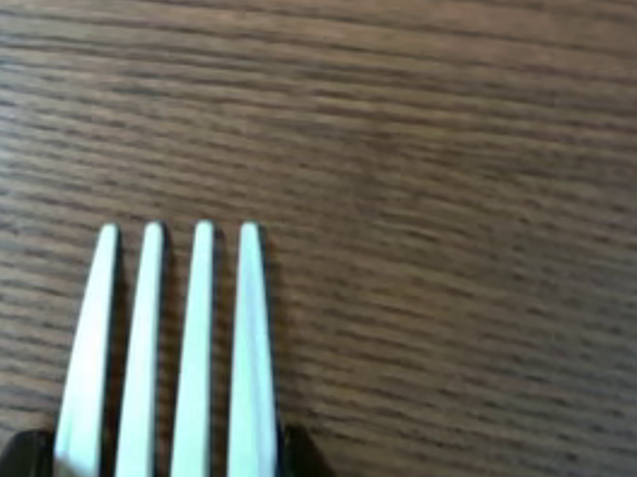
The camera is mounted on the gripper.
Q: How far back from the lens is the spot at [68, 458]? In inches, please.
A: 3.8 inches
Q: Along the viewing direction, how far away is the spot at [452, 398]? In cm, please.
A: 10.7 centimeters
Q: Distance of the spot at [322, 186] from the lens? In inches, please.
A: 4.1 inches
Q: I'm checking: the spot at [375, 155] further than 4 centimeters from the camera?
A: Yes
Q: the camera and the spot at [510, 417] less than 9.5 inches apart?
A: Yes
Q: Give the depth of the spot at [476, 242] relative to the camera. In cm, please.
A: 10.7 centimeters
